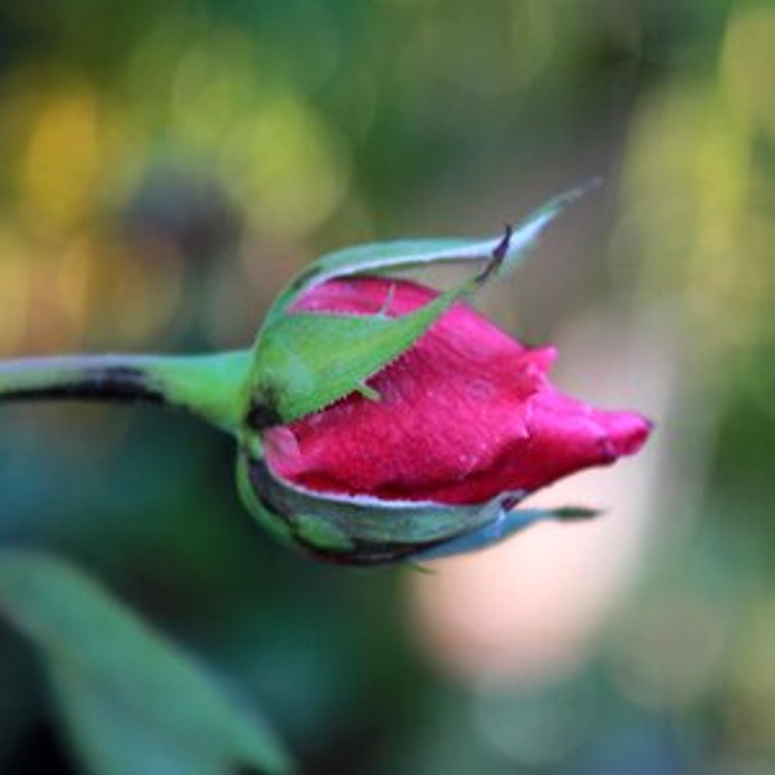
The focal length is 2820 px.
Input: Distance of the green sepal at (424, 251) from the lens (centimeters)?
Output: Around 28.2 cm.
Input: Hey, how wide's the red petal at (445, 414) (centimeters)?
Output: Around 1.8 cm.
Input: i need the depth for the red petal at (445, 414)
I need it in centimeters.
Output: Around 26.7 cm.
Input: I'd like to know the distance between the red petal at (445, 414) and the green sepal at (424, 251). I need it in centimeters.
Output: Around 2.2 cm.
